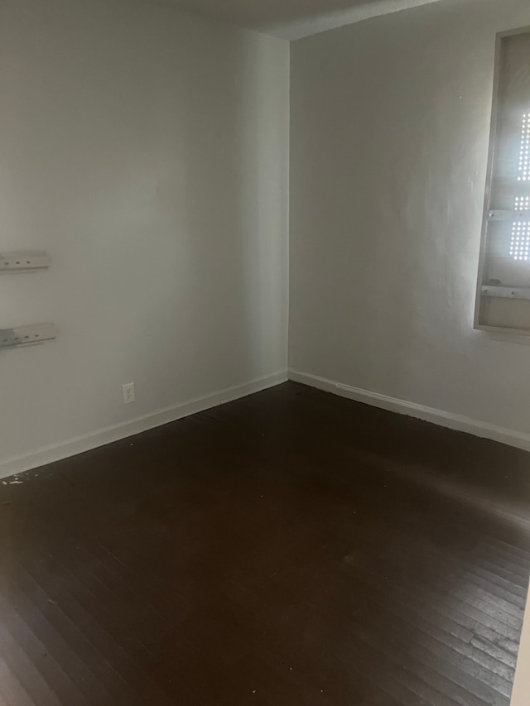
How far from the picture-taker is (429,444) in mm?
2996

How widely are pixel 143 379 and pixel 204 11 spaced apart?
6.69 ft

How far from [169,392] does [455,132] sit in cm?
215

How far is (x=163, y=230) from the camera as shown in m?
3.09

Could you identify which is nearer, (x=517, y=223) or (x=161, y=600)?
(x=161, y=600)

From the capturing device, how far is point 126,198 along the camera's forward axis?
289cm

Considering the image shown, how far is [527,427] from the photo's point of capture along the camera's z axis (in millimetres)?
2893

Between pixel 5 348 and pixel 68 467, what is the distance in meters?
0.67

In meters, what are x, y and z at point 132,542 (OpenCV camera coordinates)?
(-0.53, 0.76, 2.18)

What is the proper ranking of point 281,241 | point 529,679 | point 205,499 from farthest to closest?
point 281,241 → point 205,499 → point 529,679

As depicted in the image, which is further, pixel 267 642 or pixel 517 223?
pixel 517 223

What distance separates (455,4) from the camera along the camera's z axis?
274 cm

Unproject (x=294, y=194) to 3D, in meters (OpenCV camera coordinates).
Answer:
(0.20, -1.08, 3.75)

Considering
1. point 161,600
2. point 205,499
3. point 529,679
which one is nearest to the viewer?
point 529,679

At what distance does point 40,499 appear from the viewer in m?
2.48

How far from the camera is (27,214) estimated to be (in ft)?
8.32

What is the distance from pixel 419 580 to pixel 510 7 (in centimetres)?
259

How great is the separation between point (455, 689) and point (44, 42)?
9.62 ft

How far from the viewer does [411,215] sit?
10.3 feet

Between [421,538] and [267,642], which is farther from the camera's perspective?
[421,538]

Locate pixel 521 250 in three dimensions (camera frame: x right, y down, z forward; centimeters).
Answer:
(126, -51, 270)

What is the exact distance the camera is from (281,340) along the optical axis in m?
3.98

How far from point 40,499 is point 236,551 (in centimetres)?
98
